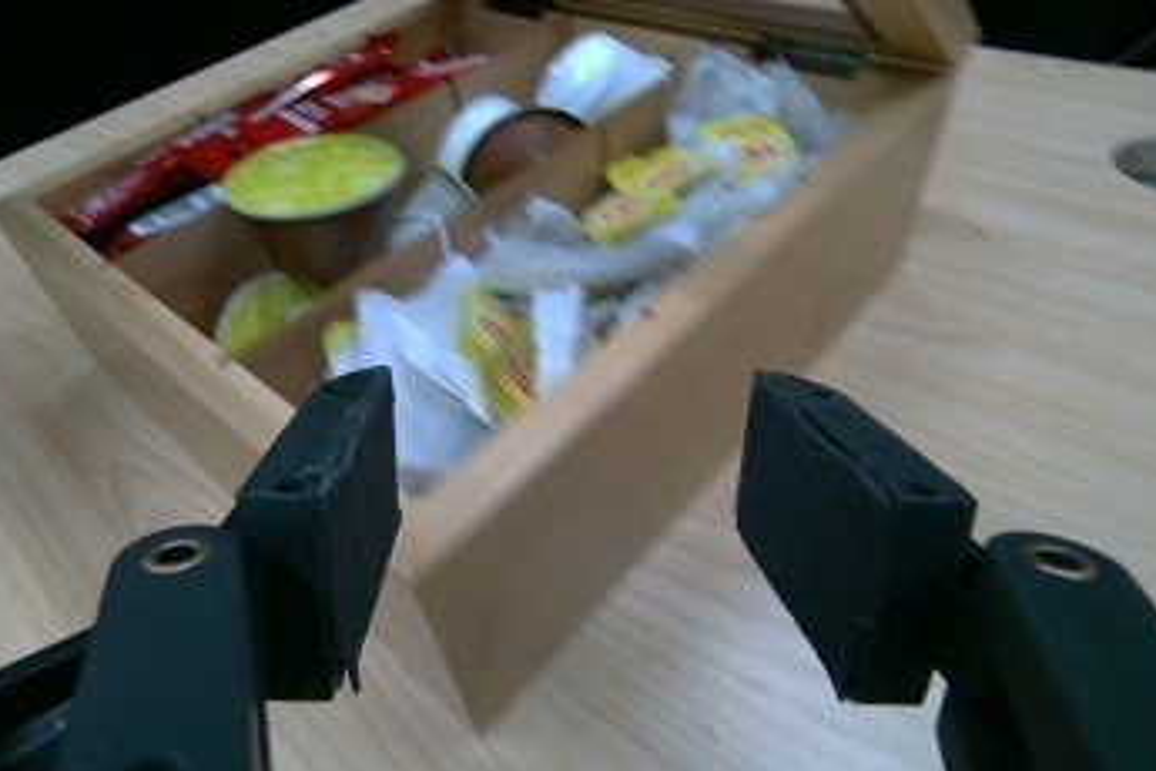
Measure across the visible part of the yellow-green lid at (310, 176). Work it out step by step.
Real size ≈ 5.2 cm
Opposite edges: (227, 193), (405, 157)
Size in pixels = √((405 - 227)² + (193 - 157)²) = 182 px
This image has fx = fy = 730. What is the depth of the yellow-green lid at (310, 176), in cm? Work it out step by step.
Distance = focal length × real size / size in pixels = 730 × 5.2 / 182 = 20.9 cm
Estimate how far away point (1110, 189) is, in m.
0.293
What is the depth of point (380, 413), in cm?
9.3
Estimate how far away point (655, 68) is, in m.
0.266
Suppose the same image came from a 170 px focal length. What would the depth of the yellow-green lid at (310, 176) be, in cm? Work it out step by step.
Distance = focal length × real size / size in pixels = 170 × 5.2 / 182 = 4.9 cm
